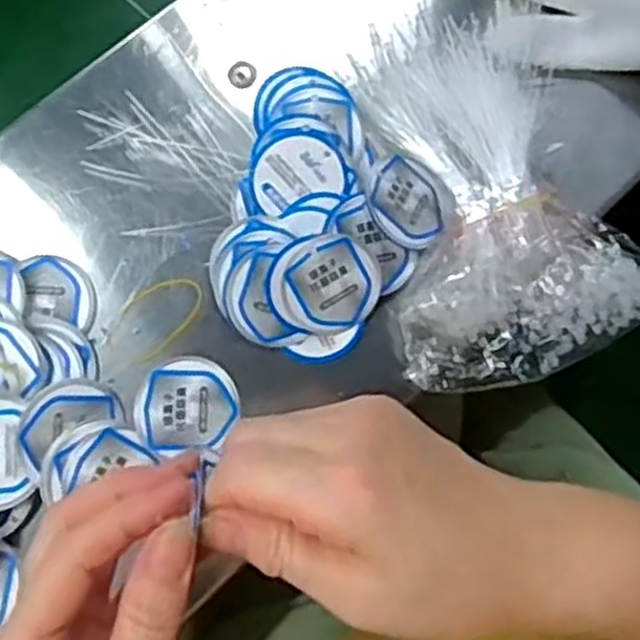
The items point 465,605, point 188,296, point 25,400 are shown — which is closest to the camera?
point 465,605

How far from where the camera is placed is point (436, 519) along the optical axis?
0.899ft

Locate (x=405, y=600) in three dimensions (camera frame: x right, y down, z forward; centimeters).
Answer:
(2.5, 8.3, 27.3)

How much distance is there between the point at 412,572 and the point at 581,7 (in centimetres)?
31.2

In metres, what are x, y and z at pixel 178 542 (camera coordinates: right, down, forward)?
(-0.047, 0.071, 0.285)

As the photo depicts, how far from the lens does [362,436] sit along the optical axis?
28.7 cm

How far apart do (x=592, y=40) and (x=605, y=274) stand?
129 mm

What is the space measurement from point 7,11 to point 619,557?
0.395 metres

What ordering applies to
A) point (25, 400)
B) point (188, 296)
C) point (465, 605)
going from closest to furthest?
point (465, 605) → point (25, 400) → point (188, 296)

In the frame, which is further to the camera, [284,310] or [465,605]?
[284,310]

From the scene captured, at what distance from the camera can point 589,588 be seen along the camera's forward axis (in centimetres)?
28.9

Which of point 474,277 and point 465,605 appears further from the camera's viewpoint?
point 474,277

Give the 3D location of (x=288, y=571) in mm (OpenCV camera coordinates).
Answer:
(-12, 80, 290)

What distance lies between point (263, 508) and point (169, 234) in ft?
0.564

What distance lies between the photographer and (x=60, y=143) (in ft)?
1.313

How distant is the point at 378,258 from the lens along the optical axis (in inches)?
15.76

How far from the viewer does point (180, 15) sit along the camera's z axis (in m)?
0.410

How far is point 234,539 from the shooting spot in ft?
0.965

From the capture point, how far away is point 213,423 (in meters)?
0.397

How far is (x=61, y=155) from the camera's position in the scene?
400mm

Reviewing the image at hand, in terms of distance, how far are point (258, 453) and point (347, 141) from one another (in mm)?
184

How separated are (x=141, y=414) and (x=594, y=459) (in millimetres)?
335
